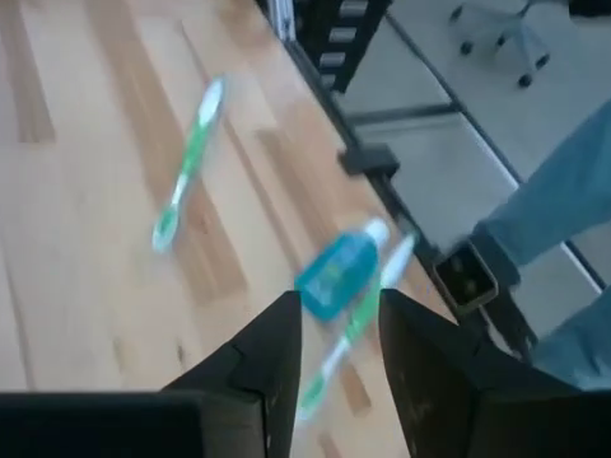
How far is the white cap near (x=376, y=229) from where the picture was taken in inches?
12.7 in
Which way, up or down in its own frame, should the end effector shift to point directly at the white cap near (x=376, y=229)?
down
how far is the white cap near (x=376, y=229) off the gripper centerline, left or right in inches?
1.7 in to the right
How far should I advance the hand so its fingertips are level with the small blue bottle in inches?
6.3 in
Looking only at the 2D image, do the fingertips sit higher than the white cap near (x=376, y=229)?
no
